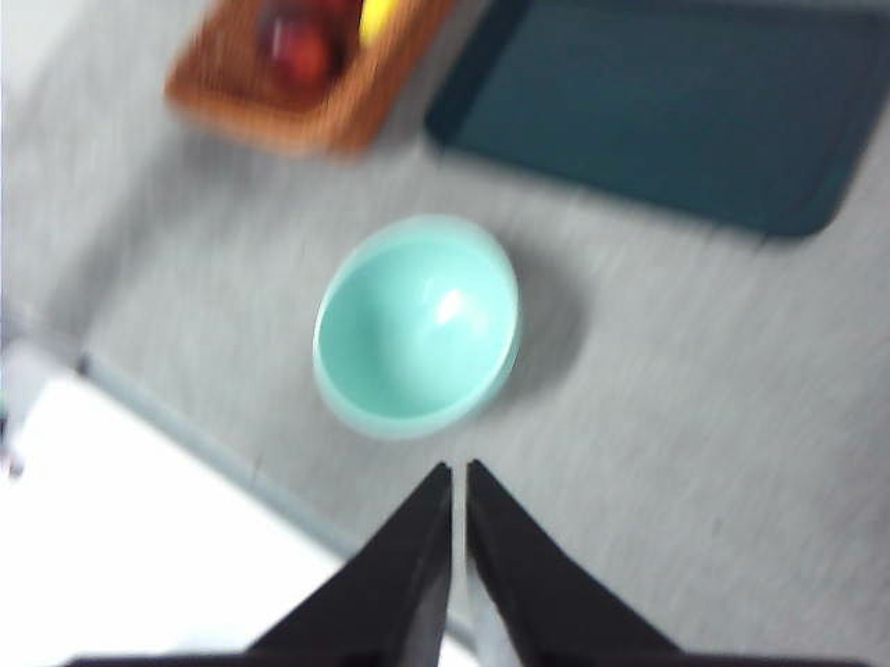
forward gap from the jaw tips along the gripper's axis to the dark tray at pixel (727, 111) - 11 inches
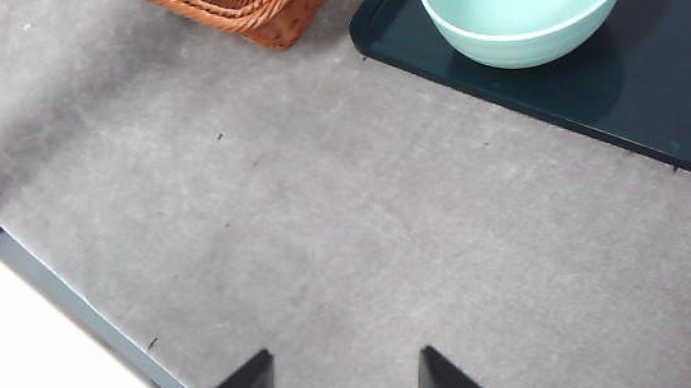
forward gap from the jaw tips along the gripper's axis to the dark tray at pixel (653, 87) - 9 inches
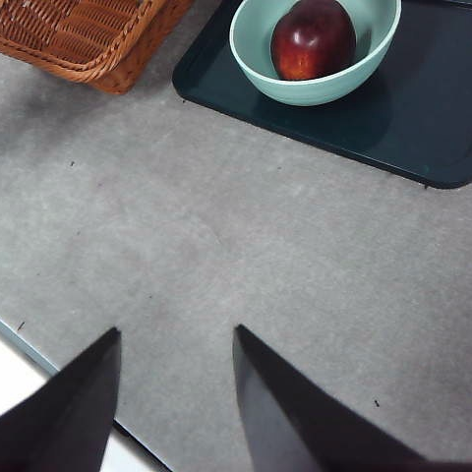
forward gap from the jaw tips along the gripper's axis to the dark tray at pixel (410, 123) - 9 inches
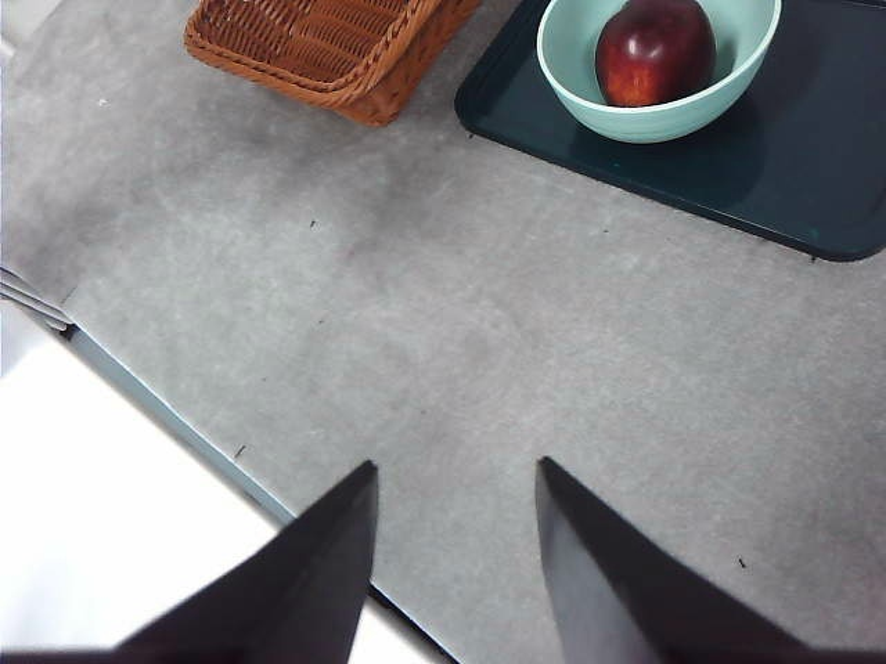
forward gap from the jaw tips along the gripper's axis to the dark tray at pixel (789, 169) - 9 inches
